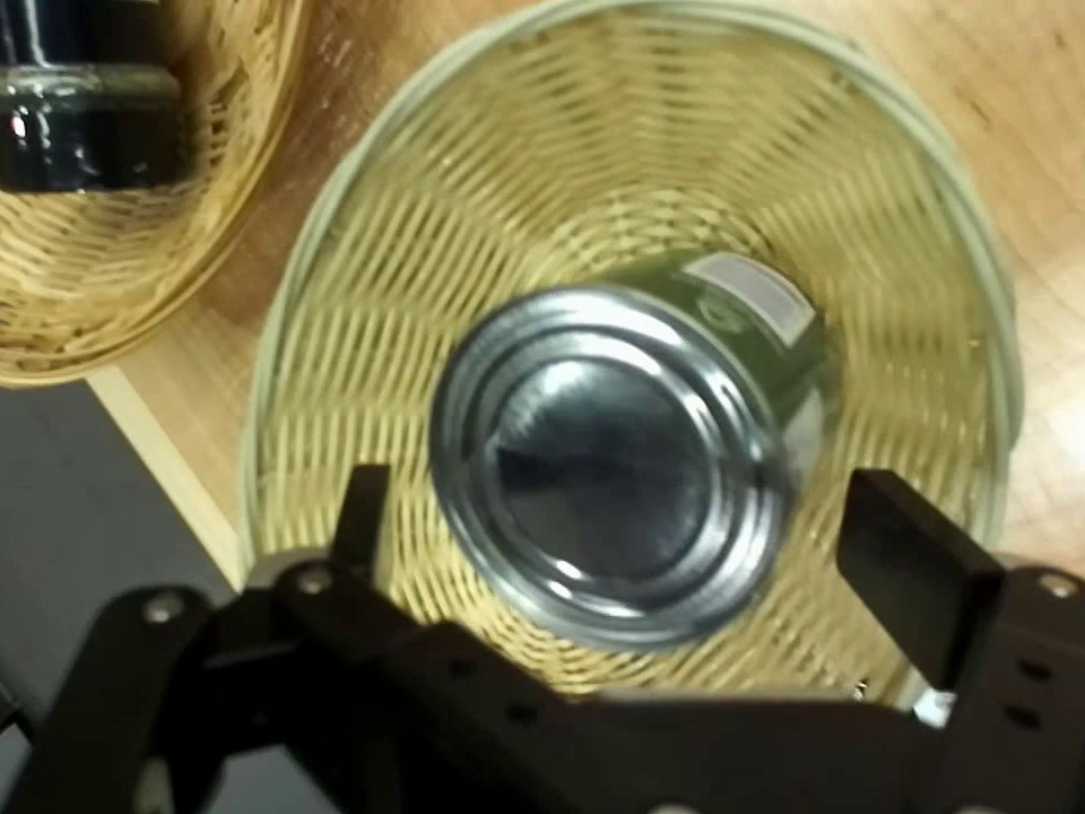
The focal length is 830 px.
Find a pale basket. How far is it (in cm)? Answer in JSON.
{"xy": [624, 131], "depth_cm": 18.7}
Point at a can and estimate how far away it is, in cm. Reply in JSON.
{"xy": [633, 410], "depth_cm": 14.4}
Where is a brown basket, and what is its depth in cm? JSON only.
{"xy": [26, 284], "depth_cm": 24.3}
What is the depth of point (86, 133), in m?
0.21
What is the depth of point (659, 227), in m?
0.21
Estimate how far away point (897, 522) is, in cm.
14.0
